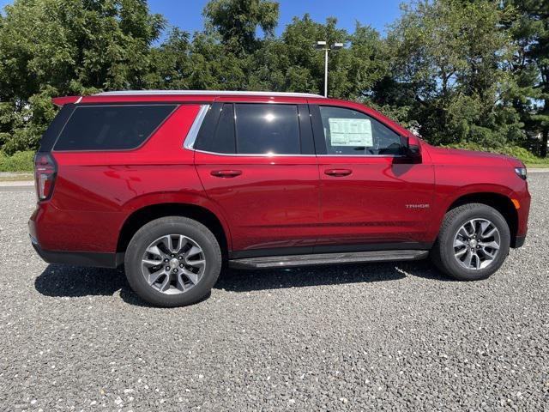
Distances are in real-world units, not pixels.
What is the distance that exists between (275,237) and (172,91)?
1.77 m

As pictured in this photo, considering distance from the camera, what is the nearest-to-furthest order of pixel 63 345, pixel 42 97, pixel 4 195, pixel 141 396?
pixel 141 396 < pixel 63 345 < pixel 4 195 < pixel 42 97

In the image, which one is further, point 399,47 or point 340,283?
point 399,47

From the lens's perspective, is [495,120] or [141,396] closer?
[141,396]

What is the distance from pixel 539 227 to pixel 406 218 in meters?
3.92

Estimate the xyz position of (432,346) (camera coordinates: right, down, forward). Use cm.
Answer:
(118, 104, 278)

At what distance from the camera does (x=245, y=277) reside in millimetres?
4141

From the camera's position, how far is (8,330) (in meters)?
3.01

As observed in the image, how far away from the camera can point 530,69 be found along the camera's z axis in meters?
20.9

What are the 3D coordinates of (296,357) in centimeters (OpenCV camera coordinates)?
(16, 108, 266)

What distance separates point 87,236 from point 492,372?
3257 mm

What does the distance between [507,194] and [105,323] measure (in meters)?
4.05

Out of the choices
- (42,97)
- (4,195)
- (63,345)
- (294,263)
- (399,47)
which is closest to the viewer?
(63,345)

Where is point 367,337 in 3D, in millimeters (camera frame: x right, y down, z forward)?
(724, 1025, 2910)

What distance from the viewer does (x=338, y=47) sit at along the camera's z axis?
1619cm

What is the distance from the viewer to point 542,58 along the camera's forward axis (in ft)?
69.5

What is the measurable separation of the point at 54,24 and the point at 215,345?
1667cm

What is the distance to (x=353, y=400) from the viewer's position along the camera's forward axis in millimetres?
2232

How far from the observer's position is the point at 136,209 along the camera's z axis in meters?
3.22

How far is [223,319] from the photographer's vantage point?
321cm

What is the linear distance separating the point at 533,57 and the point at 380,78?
9559 millimetres

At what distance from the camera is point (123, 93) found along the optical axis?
346cm

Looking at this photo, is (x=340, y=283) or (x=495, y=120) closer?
(x=340, y=283)
